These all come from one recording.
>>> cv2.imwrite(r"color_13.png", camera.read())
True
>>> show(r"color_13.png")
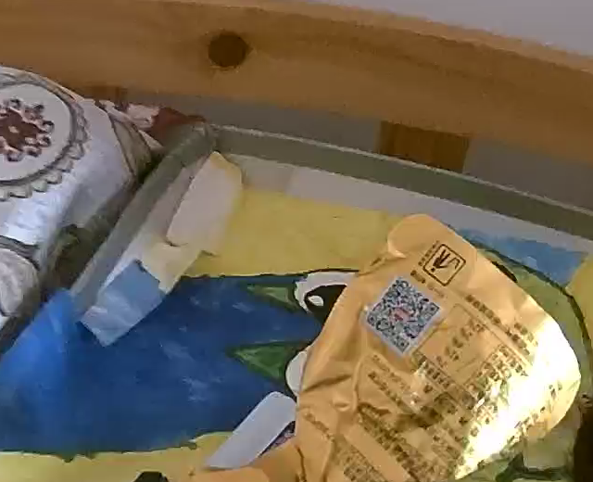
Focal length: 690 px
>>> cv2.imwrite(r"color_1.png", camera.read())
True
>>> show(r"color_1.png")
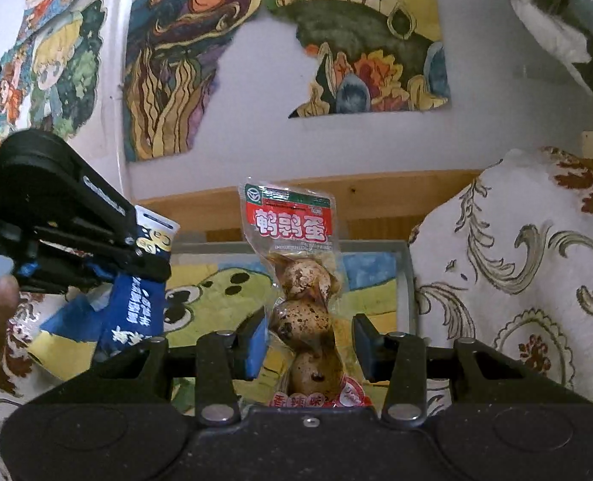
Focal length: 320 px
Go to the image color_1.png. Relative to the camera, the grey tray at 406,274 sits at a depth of 11.1 inches.
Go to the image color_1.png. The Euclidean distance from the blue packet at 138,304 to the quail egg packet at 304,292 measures 4.2 inches.
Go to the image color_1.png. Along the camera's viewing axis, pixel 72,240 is 5.5 inches out.
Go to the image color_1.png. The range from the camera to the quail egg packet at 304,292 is 5.7 inches.
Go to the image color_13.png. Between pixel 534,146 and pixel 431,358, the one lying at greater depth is pixel 534,146.
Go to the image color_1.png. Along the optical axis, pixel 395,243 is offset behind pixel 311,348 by 8.0 inches.
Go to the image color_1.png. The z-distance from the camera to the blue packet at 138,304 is 6.9 inches.
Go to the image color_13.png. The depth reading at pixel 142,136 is 13.0 inches.
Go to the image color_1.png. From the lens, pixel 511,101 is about 14.8 inches away.
